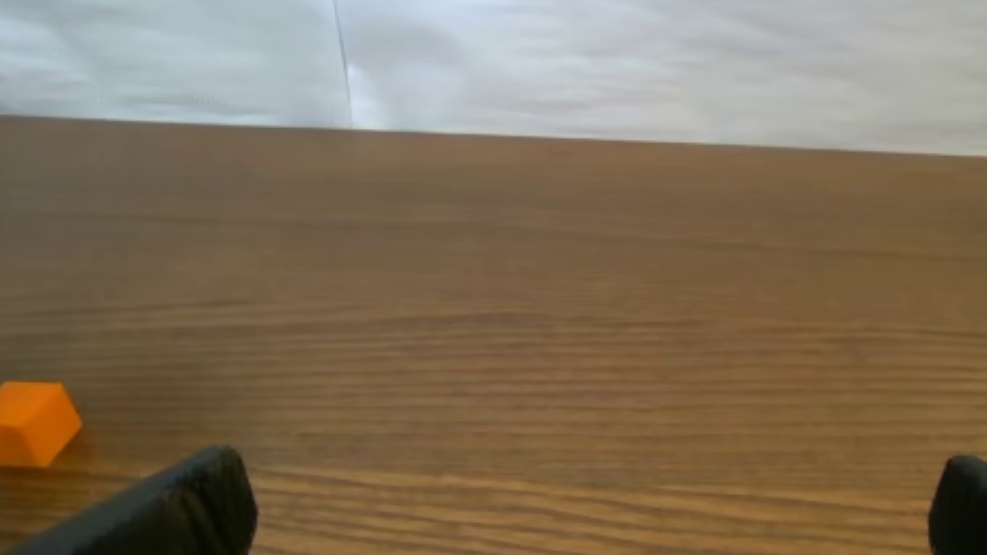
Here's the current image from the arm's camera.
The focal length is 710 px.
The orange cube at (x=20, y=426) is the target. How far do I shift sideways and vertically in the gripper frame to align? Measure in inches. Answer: Left: 10 in; down: 5 in.
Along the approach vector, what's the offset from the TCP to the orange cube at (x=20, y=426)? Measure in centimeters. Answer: 15 cm.
